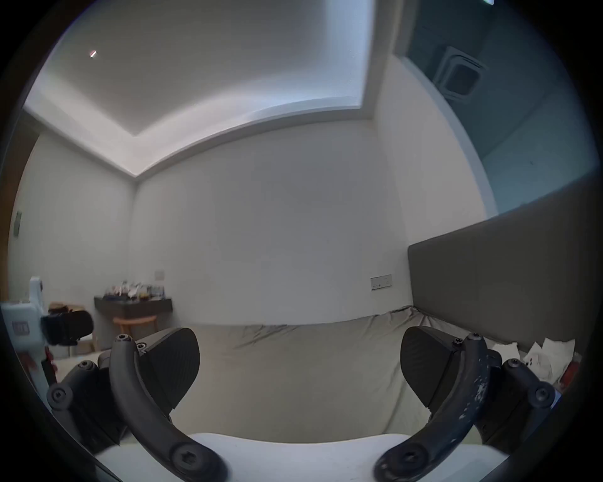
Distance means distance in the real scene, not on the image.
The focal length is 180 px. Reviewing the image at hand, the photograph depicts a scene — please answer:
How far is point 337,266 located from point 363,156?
3.368 ft

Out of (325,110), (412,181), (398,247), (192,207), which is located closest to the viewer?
(412,181)

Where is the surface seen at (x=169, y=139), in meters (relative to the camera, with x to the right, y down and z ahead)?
(-1.804, -1.389, 1.721)

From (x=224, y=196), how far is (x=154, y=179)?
136.5cm

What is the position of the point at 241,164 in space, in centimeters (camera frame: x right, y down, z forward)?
(-59.9, -76.4, 161.3)

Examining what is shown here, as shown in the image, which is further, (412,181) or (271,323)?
(271,323)

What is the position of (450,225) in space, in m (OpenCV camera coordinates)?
(0.804, -0.086, 0.740)

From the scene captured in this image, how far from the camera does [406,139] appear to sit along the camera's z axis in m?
0.975

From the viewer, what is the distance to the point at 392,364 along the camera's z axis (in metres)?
0.539

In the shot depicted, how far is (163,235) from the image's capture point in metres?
1.606

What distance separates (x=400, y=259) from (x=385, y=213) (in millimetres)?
400

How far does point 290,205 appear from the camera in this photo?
4.841ft

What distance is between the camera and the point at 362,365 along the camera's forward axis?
601 mm

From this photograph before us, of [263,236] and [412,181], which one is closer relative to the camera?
[412,181]

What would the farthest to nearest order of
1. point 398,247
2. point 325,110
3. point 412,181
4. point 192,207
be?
point 192,207
point 325,110
point 398,247
point 412,181

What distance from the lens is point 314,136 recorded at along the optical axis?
1.569 m

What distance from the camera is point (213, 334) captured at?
1.214 meters

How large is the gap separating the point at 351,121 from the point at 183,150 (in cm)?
189.7

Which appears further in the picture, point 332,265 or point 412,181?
point 332,265

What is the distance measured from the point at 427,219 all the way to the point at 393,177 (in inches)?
22.18

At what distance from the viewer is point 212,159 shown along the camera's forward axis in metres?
1.684

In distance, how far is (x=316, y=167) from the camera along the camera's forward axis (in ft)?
4.936

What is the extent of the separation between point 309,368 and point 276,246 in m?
0.963
